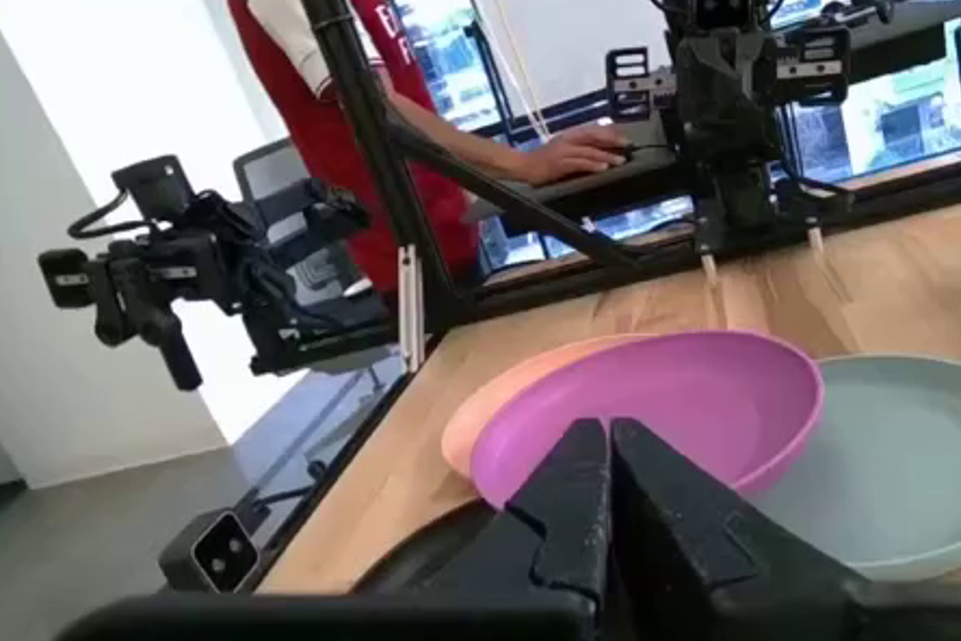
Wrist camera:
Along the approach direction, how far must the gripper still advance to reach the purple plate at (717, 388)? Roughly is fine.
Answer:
26 centimetres.
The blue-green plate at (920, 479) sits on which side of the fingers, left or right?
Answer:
Right.
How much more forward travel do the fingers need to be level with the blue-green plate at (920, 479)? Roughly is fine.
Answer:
20 centimetres.
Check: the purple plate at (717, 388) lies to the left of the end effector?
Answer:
Nope.
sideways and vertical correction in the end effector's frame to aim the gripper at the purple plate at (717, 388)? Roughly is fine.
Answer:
9 centimetres to the right, 12 centimetres down.
